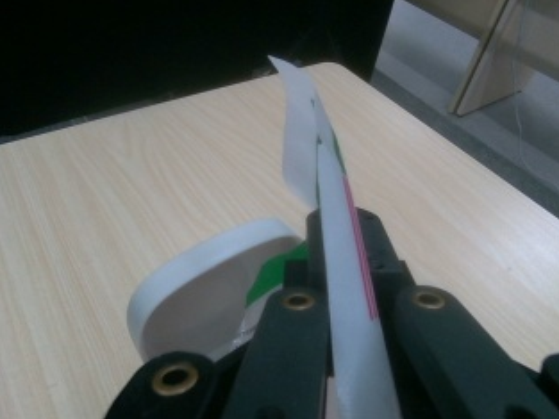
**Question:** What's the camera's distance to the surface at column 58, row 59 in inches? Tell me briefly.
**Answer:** Looks like 25.5 inches.

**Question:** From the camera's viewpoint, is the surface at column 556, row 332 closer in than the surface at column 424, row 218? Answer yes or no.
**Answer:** Yes.

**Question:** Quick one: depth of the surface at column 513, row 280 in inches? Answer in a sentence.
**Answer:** Its depth is about 14.0 inches.

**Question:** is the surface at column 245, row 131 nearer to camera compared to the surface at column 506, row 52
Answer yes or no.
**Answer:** Yes.

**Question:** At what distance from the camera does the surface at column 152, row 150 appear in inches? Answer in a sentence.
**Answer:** The camera is 17.2 inches from the surface at column 152, row 150.

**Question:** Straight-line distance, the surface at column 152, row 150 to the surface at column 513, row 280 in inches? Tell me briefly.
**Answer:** Looks like 15.5 inches.

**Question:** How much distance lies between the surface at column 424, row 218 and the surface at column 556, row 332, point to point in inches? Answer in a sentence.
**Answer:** It comes to 6.1 inches.

